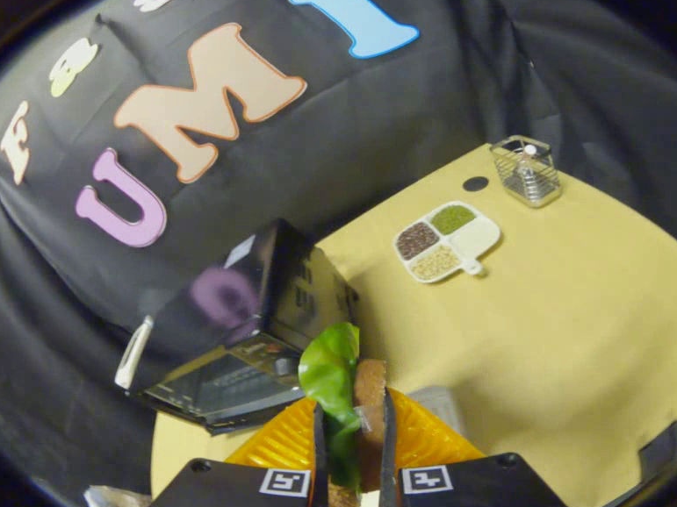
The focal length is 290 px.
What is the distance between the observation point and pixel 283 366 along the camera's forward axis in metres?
0.23

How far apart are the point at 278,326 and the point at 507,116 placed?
2.385ft

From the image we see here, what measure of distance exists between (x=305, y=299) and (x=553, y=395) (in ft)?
0.92

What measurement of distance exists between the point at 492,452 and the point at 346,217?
2.008 feet

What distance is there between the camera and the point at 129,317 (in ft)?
2.75

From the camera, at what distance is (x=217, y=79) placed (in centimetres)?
44.3

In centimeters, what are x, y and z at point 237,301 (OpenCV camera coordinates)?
(-9.9, 5.2, 26.6)

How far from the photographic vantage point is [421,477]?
53 millimetres

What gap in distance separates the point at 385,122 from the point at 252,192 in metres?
0.34

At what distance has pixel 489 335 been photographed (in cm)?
27.8

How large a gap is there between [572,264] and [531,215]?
11.9cm

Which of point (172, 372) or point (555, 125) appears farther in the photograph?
point (555, 125)

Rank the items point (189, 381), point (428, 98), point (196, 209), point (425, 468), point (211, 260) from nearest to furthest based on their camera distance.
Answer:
point (425, 468) → point (189, 381) → point (428, 98) → point (196, 209) → point (211, 260)

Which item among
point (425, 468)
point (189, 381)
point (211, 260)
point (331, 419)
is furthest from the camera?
point (211, 260)

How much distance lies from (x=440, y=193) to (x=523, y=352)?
1.277 ft

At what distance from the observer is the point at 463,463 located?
0.06 metres

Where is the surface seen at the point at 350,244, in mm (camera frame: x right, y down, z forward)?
(24, -21, 570)

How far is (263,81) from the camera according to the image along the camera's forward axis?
1.528ft

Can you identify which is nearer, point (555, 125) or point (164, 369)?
point (164, 369)

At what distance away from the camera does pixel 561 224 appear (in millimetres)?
311

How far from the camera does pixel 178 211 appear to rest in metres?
0.64

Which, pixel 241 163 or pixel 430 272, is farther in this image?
pixel 241 163

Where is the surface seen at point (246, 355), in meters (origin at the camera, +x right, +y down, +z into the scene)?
(-0.082, 0.100, 0.227)
